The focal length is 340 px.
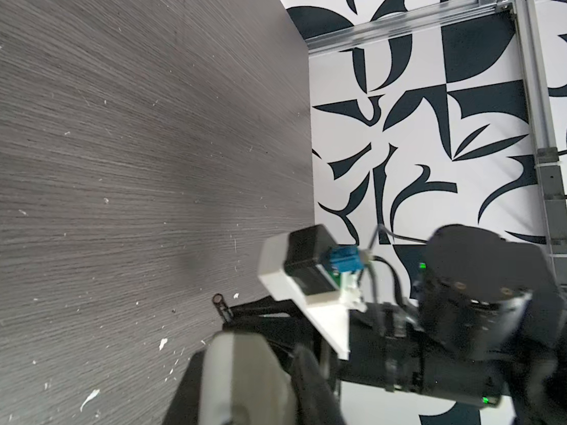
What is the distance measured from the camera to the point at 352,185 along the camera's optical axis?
0.834 metres

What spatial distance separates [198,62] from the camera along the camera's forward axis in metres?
0.369

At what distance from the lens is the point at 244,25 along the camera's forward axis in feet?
1.589

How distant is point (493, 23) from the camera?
74.6cm

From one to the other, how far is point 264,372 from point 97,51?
0.259 m

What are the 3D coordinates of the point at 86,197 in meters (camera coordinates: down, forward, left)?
(-0.010, 0.231, 0.141)

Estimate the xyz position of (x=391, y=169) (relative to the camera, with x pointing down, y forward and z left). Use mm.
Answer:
(-96, 807, -240)

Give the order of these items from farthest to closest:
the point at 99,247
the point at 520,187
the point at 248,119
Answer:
the point at 520,187 → the point at 248,119 → the point at 99,247

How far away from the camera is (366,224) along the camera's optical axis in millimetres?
820

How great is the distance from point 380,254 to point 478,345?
0.589 meters

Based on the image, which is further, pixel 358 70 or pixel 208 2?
pixel 358 70

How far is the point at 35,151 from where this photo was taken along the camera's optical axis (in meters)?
0.196

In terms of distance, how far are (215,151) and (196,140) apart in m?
0.037

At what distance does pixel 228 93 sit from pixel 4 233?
1.011ft

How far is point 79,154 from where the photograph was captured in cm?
22.5

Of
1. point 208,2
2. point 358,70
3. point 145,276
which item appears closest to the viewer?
point 145,276

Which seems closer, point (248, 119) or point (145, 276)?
point (145, 276)

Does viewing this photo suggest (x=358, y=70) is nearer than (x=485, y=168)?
No

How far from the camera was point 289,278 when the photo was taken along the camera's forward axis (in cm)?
21.5

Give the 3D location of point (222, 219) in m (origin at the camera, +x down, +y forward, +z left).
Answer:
(0.006, 0.408, 0.075)

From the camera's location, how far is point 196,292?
0.355 m

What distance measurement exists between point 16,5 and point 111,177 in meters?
0.118

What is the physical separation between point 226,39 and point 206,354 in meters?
0.436
